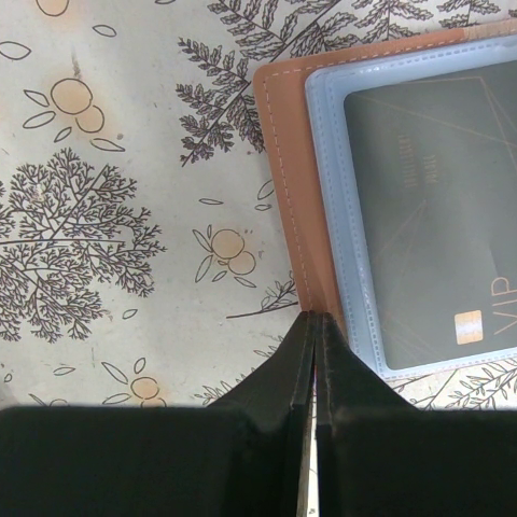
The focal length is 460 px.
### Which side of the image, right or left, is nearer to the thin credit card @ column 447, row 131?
right

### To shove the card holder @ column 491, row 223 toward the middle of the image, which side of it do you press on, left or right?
right

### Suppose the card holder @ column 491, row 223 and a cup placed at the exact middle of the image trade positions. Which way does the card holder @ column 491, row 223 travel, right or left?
left

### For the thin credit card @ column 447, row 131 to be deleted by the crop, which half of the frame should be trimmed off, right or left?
right

